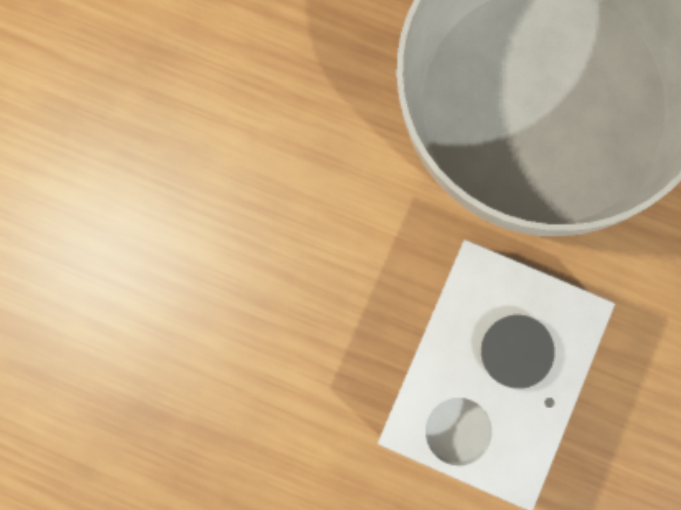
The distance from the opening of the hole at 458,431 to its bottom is 2.3 centimetres.
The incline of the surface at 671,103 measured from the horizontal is 72°.
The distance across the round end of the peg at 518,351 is 4.3 centimetres.
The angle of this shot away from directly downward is 8°.
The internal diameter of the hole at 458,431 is 4.0 centimetres.
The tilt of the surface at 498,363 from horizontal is 0°.
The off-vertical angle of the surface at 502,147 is 90°.
